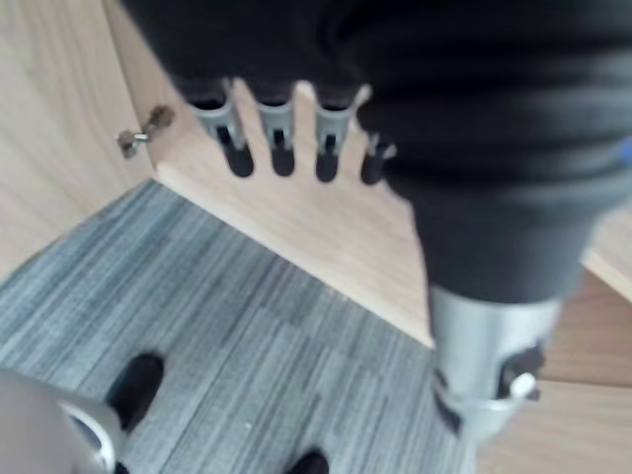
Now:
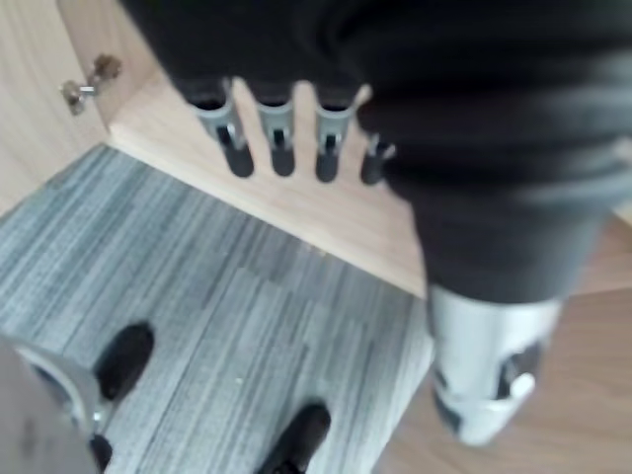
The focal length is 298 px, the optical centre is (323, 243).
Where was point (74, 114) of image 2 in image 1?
[126, 157]
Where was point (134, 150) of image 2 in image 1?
[177, 186]
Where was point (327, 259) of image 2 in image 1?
[348, 305]
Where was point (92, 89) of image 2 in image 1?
[145, 136]
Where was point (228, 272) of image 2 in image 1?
[250, 311]
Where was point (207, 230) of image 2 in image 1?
[235, 267]
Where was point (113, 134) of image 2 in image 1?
[159, 172]
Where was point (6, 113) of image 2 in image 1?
[64, 161]
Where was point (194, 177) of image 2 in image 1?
[228, 215]
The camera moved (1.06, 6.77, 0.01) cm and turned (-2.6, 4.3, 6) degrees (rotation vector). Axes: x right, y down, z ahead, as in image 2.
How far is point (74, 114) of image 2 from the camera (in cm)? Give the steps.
Same point in image 1: (126, 157)
Lens distortion: small
Corrected for the turn = (126, 157) rotated by (2.6, -4.3, -6) degrees = (80, 161)
Shift in y = 161 - 114 = 47 px
Pixels from centre = 161 - 243 = -82 px
Depth = (focal length × move down - pixels from centre × move ahead) / shift = (298 × 6.77 - (-82) × 0.01) / 47 = (2017.46 - (-0.82)) / 47 = 2018.28 / 47 = 42.9 cm
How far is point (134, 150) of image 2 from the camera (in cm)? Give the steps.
Same point in image 1: (177, 186)
Lens distortion: small
Corrected for the turn = (177, 186) rotated by (2.6, -4.3, -6) degrees = (140, 187)
Shift in y = 187 - 150 = 37 px
Pixels from centre = 187 - 243 = -56 px
Depth = (focal length × move down - pixels from centre × move ahead) / shift = (298 × 6.77 - (-56) × 0.01) / 37 = (2017.46 - (-0.56)) / 37 = 2018.02 / 37 = 54.5 cm
